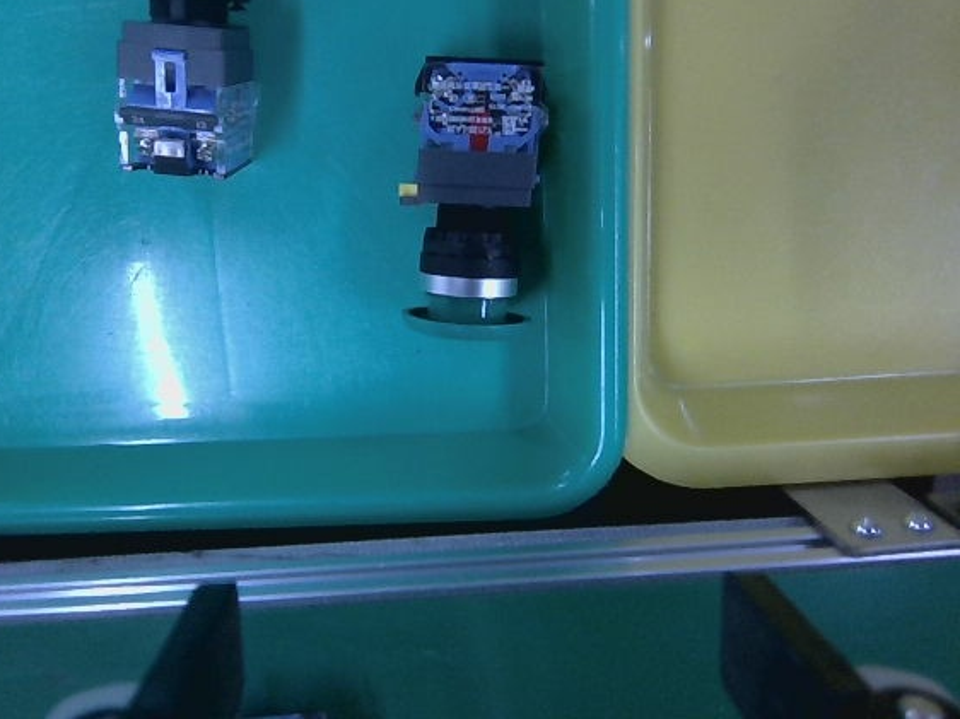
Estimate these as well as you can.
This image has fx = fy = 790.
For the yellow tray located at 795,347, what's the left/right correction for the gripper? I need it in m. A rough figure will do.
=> 0.11 meters right.
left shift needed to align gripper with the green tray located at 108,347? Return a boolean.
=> True
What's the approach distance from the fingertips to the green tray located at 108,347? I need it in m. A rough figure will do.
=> 0.11 meters.
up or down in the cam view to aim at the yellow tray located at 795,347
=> Up.
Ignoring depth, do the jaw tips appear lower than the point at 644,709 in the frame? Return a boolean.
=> False.
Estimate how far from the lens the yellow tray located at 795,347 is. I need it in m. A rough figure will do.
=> 0.27 meters.
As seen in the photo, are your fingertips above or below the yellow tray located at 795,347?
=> Below.
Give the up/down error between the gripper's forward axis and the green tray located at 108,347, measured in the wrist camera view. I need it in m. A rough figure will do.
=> 0.03 meters up.
